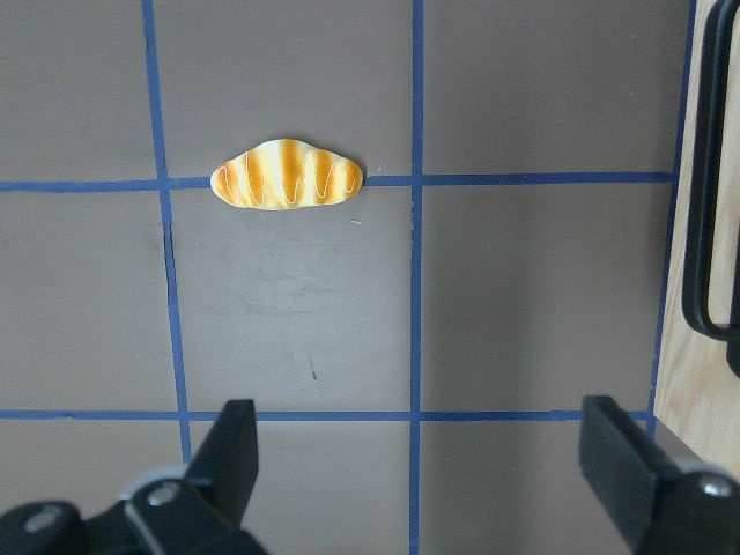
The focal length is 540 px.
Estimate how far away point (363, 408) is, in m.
0.55
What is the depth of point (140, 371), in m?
0.55
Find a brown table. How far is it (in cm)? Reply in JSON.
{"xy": [705, 393], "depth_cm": 43.9}
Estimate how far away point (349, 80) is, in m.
0.48
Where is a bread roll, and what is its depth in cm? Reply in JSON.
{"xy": [287, 174], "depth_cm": 47.3}
